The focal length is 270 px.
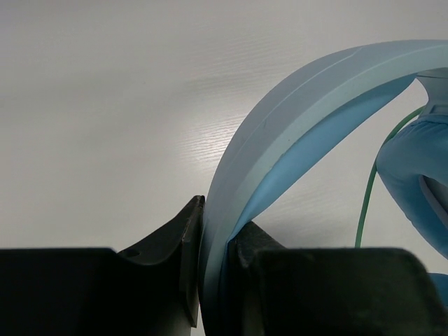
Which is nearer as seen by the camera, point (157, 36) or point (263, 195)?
point (263, 195)

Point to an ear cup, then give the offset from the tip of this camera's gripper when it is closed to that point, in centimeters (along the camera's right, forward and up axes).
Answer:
(420,182), offset (11.3, 0.0, 1.0)

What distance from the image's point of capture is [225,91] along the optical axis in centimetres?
33.4

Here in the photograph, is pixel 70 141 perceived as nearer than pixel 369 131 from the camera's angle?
Yes

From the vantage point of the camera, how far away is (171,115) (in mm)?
320

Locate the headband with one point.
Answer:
[315, 92]

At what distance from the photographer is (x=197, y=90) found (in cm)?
33.0

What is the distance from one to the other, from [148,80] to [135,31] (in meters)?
0.068

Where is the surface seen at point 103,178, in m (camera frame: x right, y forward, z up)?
(-0.133, 0.297, -0.007)

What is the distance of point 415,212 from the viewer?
15.9 cm

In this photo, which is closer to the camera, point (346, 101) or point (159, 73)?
point (346, 101)

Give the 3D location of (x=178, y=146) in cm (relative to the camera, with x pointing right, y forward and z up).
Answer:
(-5.5, 31.4, 2.9)

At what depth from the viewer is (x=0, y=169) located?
0.938 ft

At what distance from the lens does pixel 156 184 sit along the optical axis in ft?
0.994

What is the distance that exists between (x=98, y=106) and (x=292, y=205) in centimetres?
25.0

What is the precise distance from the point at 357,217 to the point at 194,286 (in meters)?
0.287

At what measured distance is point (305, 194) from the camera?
323 millimetres

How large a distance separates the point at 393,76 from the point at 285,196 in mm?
244

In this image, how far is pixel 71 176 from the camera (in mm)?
293
